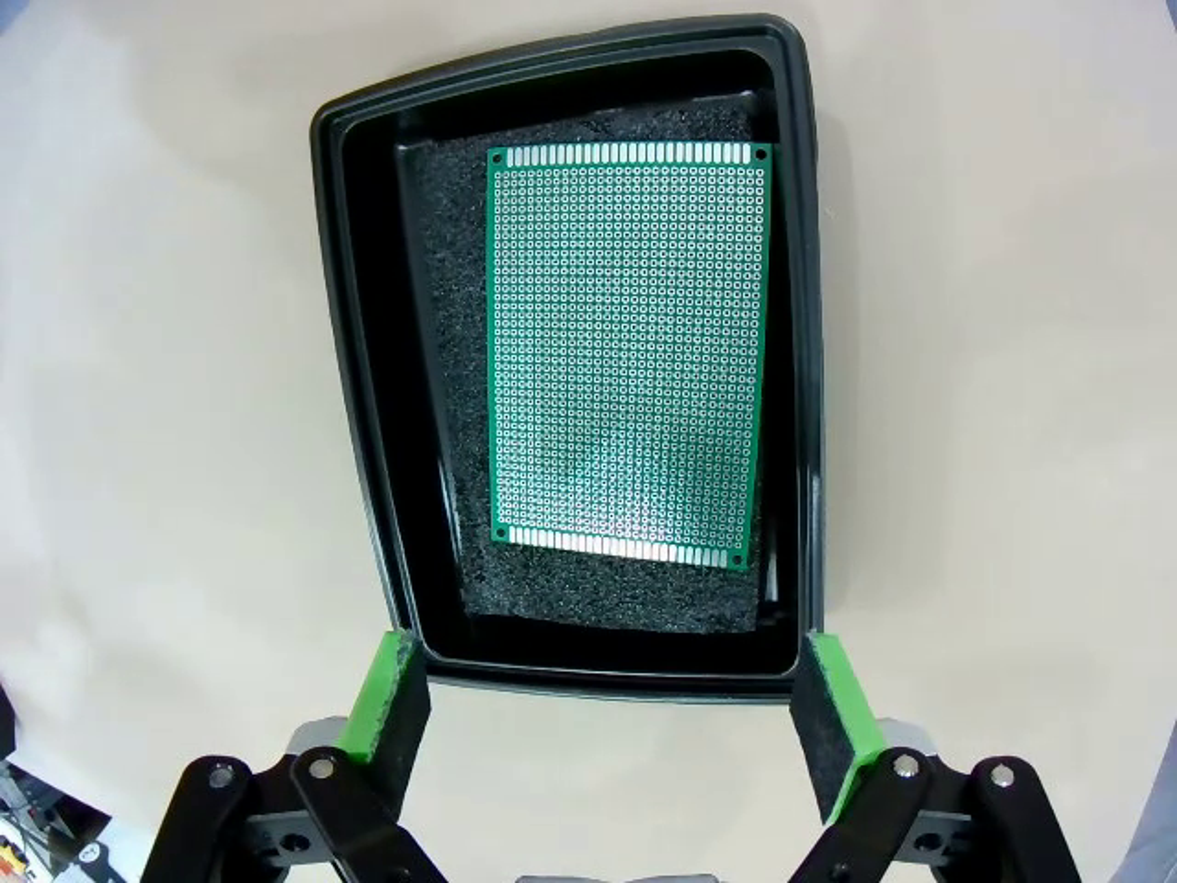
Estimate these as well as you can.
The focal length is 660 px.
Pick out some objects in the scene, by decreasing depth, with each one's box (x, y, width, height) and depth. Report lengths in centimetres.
- black plastic tray: [311, 15, 513, 684]; 19.7 cm
- green perforated circuit board: [487, 142, 285, 428]; 18.0 cm

